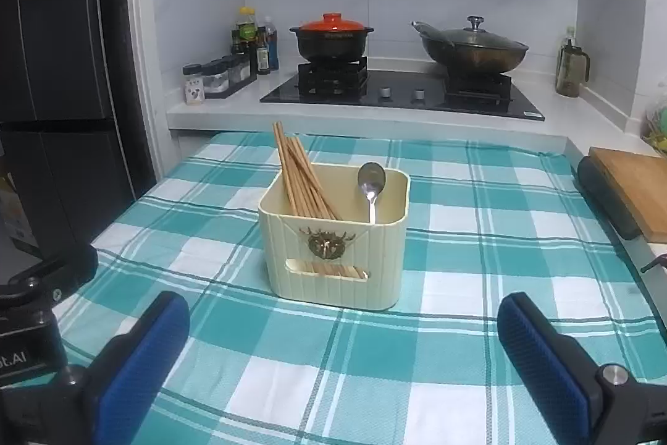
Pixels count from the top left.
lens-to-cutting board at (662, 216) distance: 42 centimetres
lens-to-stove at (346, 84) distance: 107 centimetres
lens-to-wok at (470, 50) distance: 90 centimetres
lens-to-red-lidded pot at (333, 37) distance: 102 centimetres
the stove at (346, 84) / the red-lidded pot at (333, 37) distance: 14 centimetres
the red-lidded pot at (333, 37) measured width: 20 centimetres
